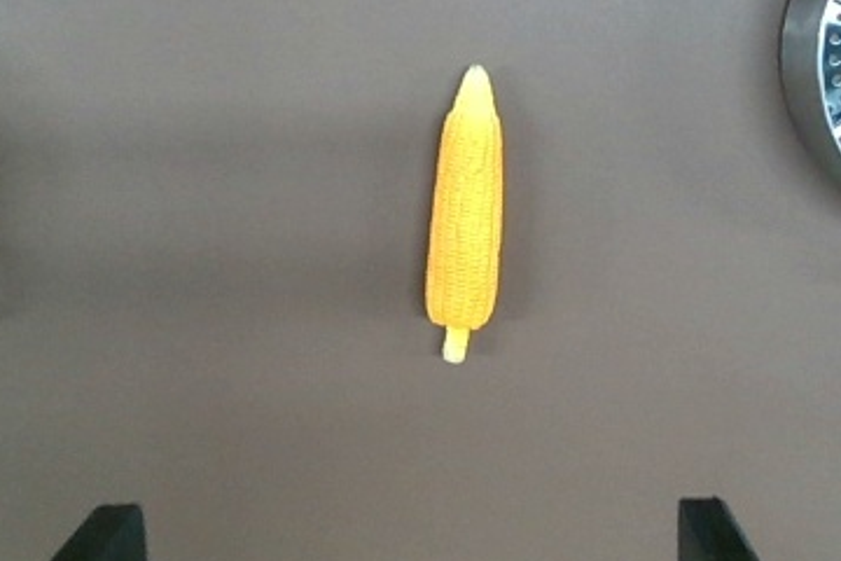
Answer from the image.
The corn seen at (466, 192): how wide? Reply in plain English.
Something like 4.6 cm.
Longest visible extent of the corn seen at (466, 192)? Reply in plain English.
It measures roughly 21.0 cm.
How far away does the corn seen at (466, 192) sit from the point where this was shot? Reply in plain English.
Maybe 60.7 cm.
